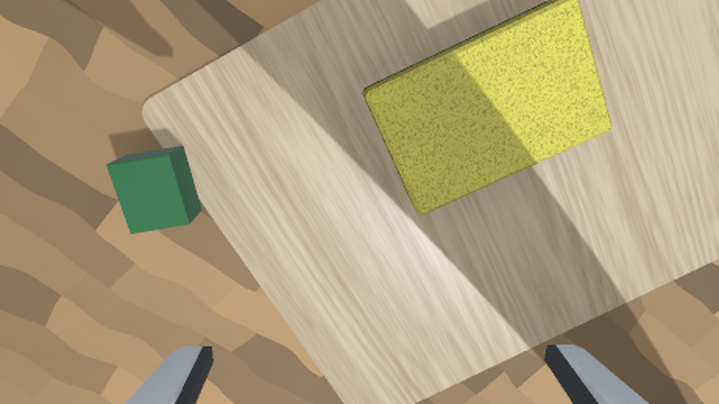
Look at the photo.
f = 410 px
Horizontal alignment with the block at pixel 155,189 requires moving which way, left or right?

Left

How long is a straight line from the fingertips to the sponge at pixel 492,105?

143 mm

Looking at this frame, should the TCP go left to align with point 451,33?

No

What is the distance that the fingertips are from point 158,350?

224 mm

